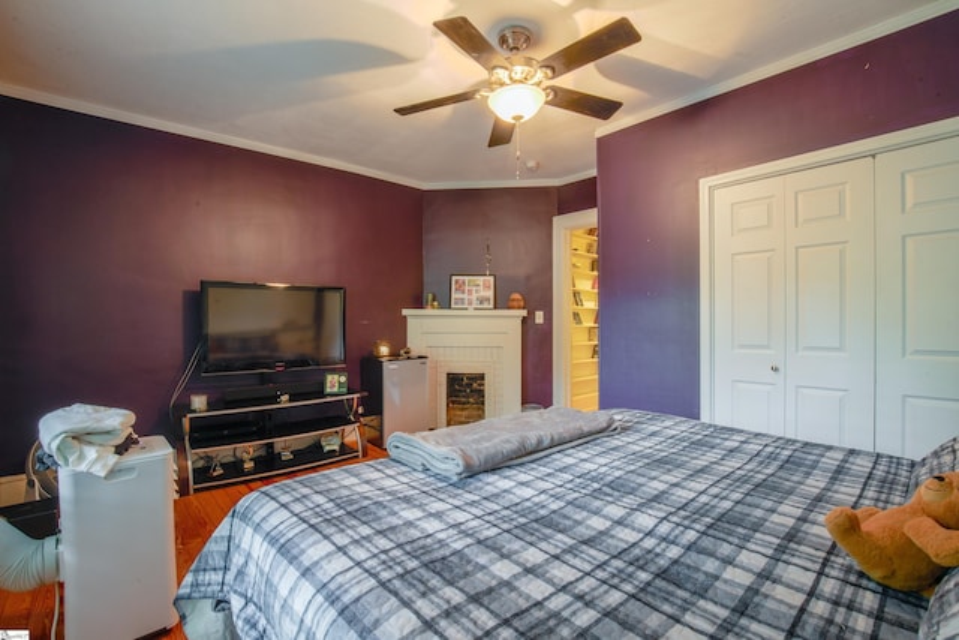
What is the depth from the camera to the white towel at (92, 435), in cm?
144.9
